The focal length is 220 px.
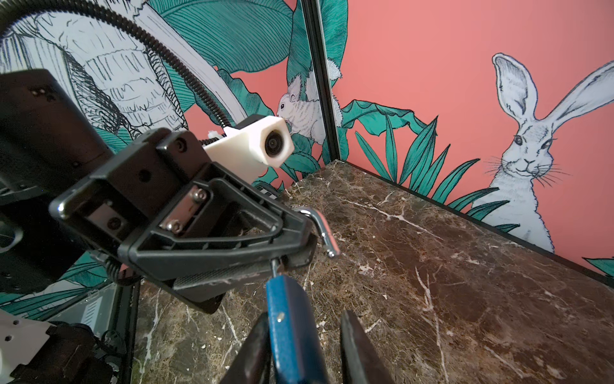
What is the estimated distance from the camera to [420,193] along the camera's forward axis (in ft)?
1.947

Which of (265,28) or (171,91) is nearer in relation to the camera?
(171,91)

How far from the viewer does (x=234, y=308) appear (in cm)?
44.4

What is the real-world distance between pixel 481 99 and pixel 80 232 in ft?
1.790

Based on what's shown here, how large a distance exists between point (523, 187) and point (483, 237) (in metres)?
0.108

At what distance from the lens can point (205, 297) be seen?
120mm

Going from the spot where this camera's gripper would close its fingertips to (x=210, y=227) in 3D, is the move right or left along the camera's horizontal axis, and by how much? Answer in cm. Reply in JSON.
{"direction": "left", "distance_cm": 5.3}

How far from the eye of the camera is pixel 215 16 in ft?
1.690

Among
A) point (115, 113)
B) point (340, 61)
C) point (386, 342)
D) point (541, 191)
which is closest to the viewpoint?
point (386, 342)

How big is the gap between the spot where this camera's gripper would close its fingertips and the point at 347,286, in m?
0.355

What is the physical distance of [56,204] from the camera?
0.091m

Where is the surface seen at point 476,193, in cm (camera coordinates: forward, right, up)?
(46.8, 37.3, 1.2)

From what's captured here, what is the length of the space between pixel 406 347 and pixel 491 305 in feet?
0.495

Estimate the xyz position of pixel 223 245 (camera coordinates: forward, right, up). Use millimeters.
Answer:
(102, -38, -21)

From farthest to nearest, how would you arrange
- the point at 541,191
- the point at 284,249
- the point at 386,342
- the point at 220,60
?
the point at 220,60 → the point at 541,191 → the point at 386,342 → the point at 284,249

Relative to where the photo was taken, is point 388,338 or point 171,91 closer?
point 388,338

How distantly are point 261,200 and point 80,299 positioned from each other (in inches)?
30.60

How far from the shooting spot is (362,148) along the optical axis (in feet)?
2.338

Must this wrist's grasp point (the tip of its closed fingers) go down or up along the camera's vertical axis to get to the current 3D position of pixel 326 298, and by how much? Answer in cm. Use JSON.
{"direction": "down", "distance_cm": 12.7}

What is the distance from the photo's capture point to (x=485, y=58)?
0.360 meters

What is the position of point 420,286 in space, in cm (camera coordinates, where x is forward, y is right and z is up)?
(38.6, 20.9, -14.7)

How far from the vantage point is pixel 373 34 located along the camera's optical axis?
51.1cm

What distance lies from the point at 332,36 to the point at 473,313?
2.273ft

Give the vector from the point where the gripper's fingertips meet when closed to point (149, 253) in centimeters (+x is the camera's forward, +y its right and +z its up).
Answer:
(0.2, -6.9, 2.8)

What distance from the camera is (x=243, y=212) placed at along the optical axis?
0.446 ft

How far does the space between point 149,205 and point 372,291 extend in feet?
1.278

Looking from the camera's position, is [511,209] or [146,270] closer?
[146,270]
